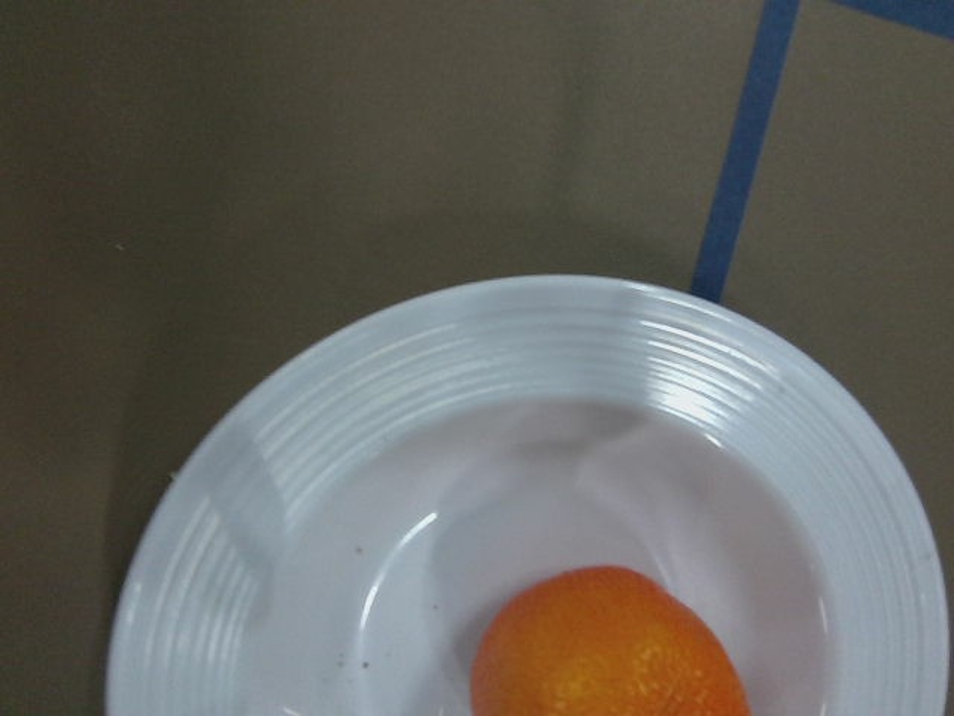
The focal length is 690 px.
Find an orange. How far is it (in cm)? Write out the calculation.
Pixel: (594, 642)
Opposite edges: (482, 640), (717, 640)
Span in the image = 717 - 482 = 235 px
Physical span ~ 6.0 cm
Depth = focal length * physical span / span in the image = 690 * 6.0 / 235 = 17.6 cm
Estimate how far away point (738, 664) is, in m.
0.20
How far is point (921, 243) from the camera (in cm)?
20.7
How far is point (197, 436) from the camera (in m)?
0.19
